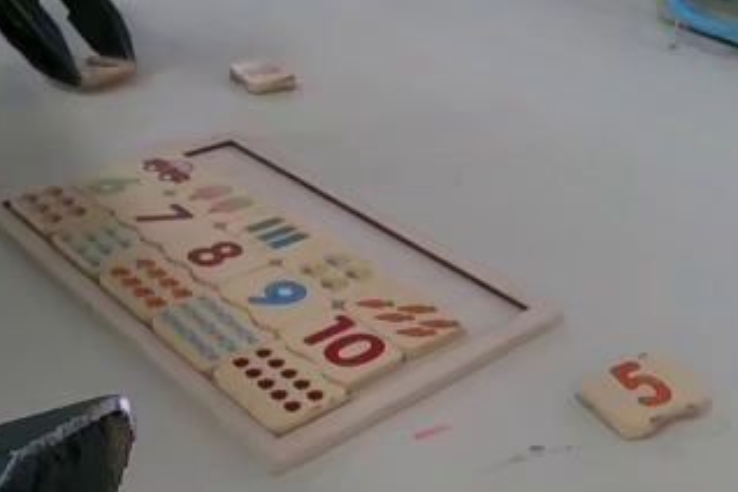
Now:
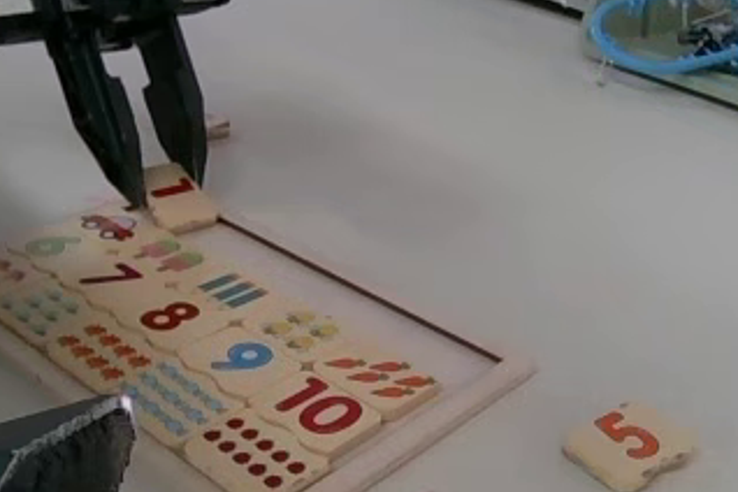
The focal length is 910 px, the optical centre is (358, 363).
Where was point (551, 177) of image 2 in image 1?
[606, 137]
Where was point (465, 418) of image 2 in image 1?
[485, 361]
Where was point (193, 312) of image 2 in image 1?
[237, 250]
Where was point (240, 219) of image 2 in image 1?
[292, 166]
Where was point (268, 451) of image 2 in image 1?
[290, 379]
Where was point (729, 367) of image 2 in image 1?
out of view
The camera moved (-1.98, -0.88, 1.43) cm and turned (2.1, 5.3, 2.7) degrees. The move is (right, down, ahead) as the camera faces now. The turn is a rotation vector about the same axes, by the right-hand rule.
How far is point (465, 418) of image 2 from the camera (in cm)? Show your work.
In image 1: (485, 361)
Lens distortion: small
Corrected for the turn = (485, 361) rotated by (-2.1, -5.3, -2.7) degrees = (401, 390)
Disparity in x = 401 - 465 = -64 px
Pixels from centre = 401 - 358 = 43 px
Depth = (focal length * move right - pixels from centre * move ahead) / disparity = (910 * (-1.98) - 43 * 1.43) / (-64) = (-1801.8 - 61.49) / (-64) = -1863.29 / (-64) = 29.1 cm
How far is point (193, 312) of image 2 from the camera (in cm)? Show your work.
In image 1: (237, 250)
Lens distortion: small
Corrected for the turn = (237, 250) rotated by (-2.1, -5.3, -2.7) degrees = (146, 290)
Disparity in x = 146 - 193 = -47 px
Pixels from centre = 146 - 358 = -212 px
Depth = (focal length * move right - pixels from centre * move ahead) / disparity = (910 * (-1.98) - (-212) * 1.43) / (-47) = (-1801.8 - (-303.16)) / (-47) = -1498.64 / (-47) = 31.9 cm
